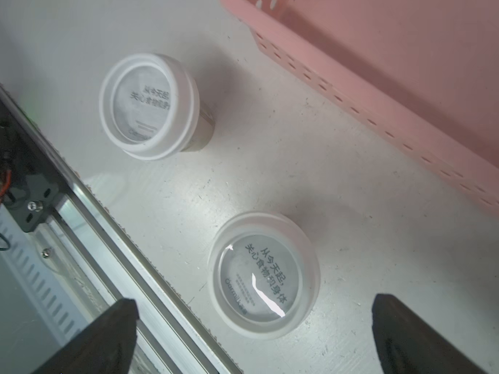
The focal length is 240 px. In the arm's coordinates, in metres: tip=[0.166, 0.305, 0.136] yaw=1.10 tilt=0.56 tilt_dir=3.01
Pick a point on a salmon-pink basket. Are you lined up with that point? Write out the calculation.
Salmon-pink basket: pixel (423, 29)
Where the gripper would land: (263, 264)
Gap right in the image: about 0.119 m
Gap up in the image: about 0.161 m
Image right, in the arm's axes = (cos(yaw), sin(yaw)) = (cos(1.10), sin(1.10)) = (0.454, 0.891)
Image up, in the arm's axes = (-sin(yaw), cos(yaw)) = (-0.891, 0.454)
Move = gap right * image right + gap up * image up = 0.119 * (0.454, 0.891) + 0.161 * (-0.891, 0.454) = (-0.089, 0.179) m
New position = tip + move = (0.166, 0.305) + (-0.089, 0.179) = (0.077, 0.484) m
Length of the move = sqrt((-0.089)^2 + 0.179^2) = 0.200 m
Lined up (within 0.02 m)? 0.200 >= 0.02, so no
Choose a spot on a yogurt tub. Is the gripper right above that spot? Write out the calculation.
Yogurt tub: pixel (156, 120)
Where the gripper would land: (263, 264)
Gap right in the image: about -0.071 m
Gap up in the image: about 0.083 m
Image right, in the arm's axes = (cos(yaw), sin(yaw)) = (cos(1.10), sin(1.10)) = (0.454, 0.891)
Image up, in the arm's axes = (-sin(yaw), cos(yaw)) = (-0.891, 0.454)
Move = gap right * image right + gap up * image up = -0.071 * (0.454, 0.891) + 0.083 * (-0.891, 0.454) = (-0.106, -0.026) m
New position = tip + move = (0.166, 0.305) + (-0.106, -0.026) = (0.060, 0.279) m
Length of the move = sqrt((-0.106)^2 + (-0.026)^2) = 0.109 m
Lined up (within 0.02 m)? 0.109 >= 0.02, so no
